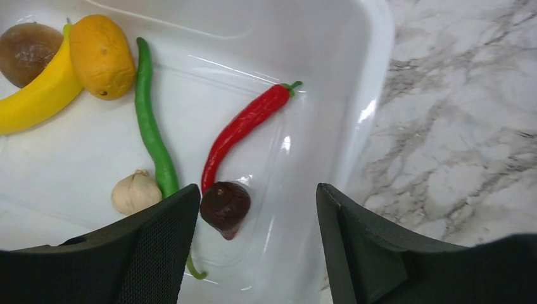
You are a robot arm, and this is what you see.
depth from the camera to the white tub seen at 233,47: 28.8 cm.
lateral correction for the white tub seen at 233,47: Left.
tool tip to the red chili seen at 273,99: 15.8 cm.
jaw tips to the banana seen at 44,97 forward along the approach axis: 15.4 cm.
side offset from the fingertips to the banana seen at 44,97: Left 23.4 cm.
